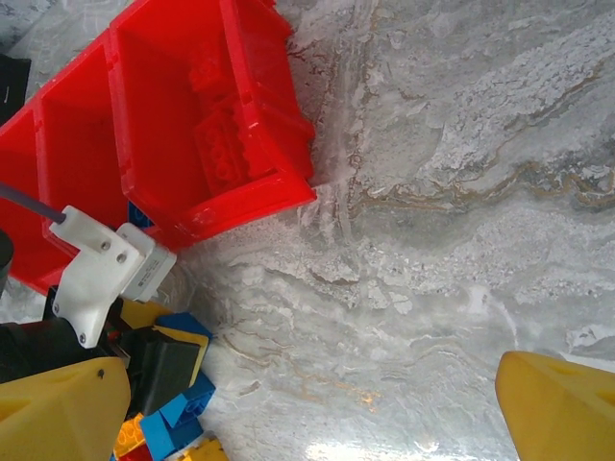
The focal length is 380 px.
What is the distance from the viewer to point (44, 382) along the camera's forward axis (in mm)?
77

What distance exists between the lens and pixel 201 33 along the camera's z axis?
0.972ft

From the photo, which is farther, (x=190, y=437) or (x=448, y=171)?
(x=190, y=437)

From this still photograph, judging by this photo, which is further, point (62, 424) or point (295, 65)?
point (295, 65)

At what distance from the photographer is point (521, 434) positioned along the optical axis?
3.31 inches

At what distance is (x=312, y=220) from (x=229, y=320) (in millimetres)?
116

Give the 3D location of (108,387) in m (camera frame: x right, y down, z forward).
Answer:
(-0.046, 0.036, 0.086)

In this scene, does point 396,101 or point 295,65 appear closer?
point 396,101

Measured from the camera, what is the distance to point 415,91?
0.246m

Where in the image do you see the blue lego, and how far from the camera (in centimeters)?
(184, 322), 32.9 centimeters

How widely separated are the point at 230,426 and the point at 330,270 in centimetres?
16.5

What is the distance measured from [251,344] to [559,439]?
10.19 inches

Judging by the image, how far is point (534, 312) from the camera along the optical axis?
8.10 inches

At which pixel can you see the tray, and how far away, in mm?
[279,116], 234 mm

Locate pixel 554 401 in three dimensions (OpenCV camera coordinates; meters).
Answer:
(0.048, 0.034, 0.073)

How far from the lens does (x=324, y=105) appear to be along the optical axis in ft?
0.924

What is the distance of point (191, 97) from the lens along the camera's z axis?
325mm

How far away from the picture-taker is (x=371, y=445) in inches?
9.85

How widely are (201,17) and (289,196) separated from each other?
6.29 inches
